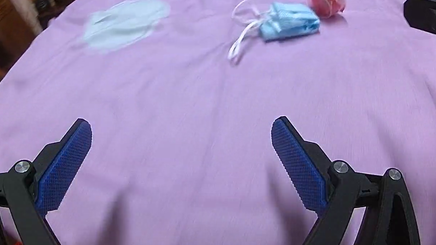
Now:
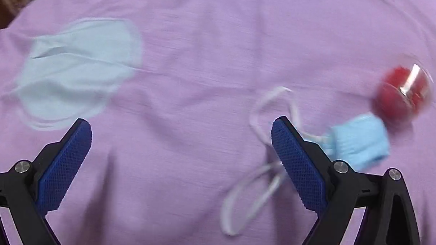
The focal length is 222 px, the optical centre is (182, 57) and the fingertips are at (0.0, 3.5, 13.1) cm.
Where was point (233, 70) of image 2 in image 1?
[223, 6]
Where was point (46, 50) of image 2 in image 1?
[102, 18]
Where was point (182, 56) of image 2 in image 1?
[194, 5]
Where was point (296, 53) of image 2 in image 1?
out of view
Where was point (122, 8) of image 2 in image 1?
out of view
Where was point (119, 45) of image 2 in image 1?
[155, 8]
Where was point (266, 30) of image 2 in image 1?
out of view
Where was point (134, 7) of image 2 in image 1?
out of view
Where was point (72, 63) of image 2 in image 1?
[125, 19]
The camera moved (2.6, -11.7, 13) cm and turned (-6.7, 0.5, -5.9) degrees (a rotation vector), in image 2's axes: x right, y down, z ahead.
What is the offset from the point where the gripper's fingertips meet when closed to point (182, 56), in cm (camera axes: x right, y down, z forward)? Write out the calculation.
Same point in image 1: (194, 5)
Lens distortion: small
Corrected for the turn = (194, 5) rotated by (6.7, -0.5, 5.9) degrees = (199, -22)
Disparity in y = -22 - 56 = -78 px
Pixels from centre = -22 - 57 = -79 px
Depth = (focal length × move down - pixels from centre × move ahead) / disparity = (222 × (-11.7) - (-79) × 13) / (-78) = (-2597.4 - (-1027)) / (-78) = -1570.4 / (-78) = 20.1 cm
Right of the camera = (x - centre x) × depth / focal length = (182 - 182) × 20.1 / 222 = 0.0 cm
Down from the camera = (y - centre y) × depth / focal length = (56 - 57) × 20.1 / 222 = -0.1 cm
From the fingertips = (right, down, depth) - fingertips = (0.0, -0.1, 20.1) - (0.0, 3.5, 13.1) = (0.0, -3.6, 7.0) cm
If I closed now, would that point be between the fingertips? no
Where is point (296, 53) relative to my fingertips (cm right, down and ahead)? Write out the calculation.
Same point in image 1: out of view, so can't triangulate
Estimated depth ≈ 18.1 cm
Right of the camera ≈ 10.3 cm
Down from the camera ≈ -0.4 cm
From the fingertips = (right, down, depth) - fingertips = (10.3, -0.4, 18.1) - (0.0, 3.5, 13.1) = (10.3, -3.9, 5.0) cm
If I closed now, would that point be between the fingertips? no
